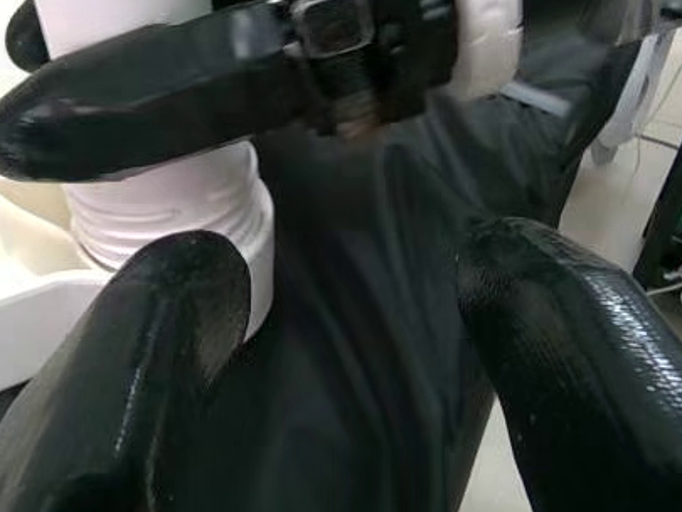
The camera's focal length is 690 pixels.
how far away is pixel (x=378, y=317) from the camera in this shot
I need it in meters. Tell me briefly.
Approximately 0.183 metres.
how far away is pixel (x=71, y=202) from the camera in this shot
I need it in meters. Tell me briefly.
Approximately 0.147 metres.
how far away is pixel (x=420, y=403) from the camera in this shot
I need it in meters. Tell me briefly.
Approximately 0.166 metres.
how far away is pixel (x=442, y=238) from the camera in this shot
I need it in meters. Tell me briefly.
Approximately 0.207 metres.
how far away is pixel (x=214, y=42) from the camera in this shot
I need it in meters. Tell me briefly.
Approximately 0.116 metres.
